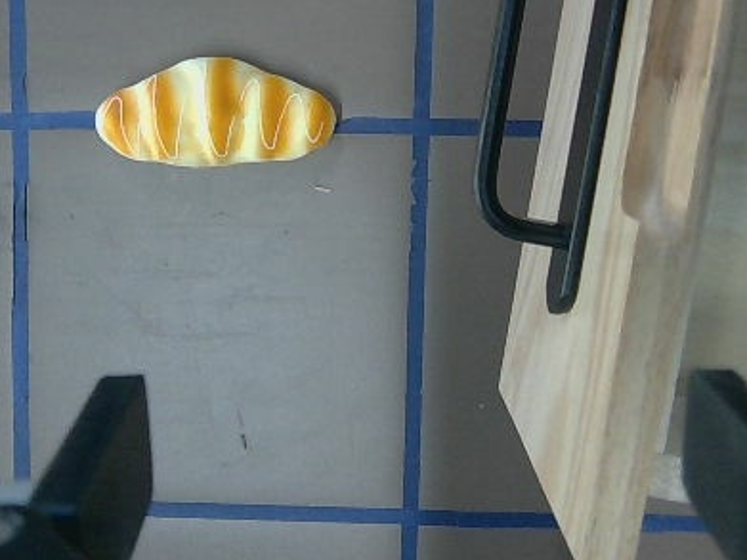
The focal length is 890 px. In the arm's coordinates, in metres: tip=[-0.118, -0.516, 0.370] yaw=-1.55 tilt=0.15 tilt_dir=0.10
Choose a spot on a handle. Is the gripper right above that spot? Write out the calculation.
Handle: at (562, 236)
Spot straight below the gripper: (394, 212)
Error right in the picture ≈ 0.046 m
Error up in the picture ≈ 0.016 m (measured parallel to the ground, though from here the point appears below the landing spot)
Picture right, in the arm's axes = (cos(yaw), sin(yaw)) = (cos(-1.55), sin(-1.55)) = (0.021, -1.000)
Picture up, in the arm's axes = (-sin(yaw), cos(yaw)) = (1.000, 0.021)
Move = error right · picture right + error up · picture up = 0.046 · (0.021, -1.000) + 0.016 · (1.000, 0.021) = (0.017, -0.046) m
Goal = tip + move = (-0.118, -0.516) + (0.017, -0.046) = (-0.101, -0.562) m
Length of the move = √(0.017² + (-0.046)²) = 0.049 m
Lined up (within 0.02 m)? 0.049 ≥ 0.02, so no
